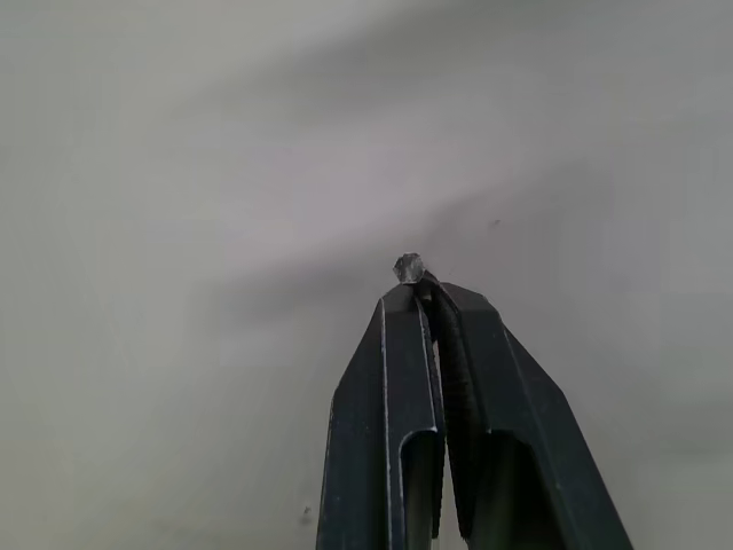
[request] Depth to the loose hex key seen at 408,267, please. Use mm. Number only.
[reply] 100
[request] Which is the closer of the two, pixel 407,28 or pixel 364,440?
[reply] pixel 364,440
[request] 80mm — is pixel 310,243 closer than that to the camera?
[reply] No.
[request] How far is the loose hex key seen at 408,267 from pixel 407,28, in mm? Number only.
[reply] 64
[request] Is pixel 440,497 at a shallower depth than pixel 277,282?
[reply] Yes.
